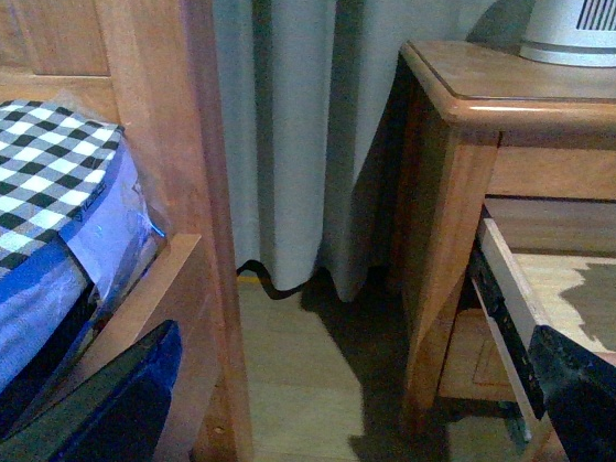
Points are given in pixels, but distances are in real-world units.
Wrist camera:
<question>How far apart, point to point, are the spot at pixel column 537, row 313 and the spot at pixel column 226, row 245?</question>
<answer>approx. 27.7 cm</answer>
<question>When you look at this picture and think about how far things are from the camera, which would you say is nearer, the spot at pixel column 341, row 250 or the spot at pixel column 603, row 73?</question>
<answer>the spot at pixel column 603, row 73</answer>
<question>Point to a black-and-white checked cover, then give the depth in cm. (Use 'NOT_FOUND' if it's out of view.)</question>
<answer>column 29, row 187, 24.2 cm</answer>
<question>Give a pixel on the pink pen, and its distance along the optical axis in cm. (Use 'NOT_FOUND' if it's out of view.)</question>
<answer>NOT_FOUND</answer>
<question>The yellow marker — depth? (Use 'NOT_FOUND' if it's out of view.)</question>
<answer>NOT_FOUND</answer>
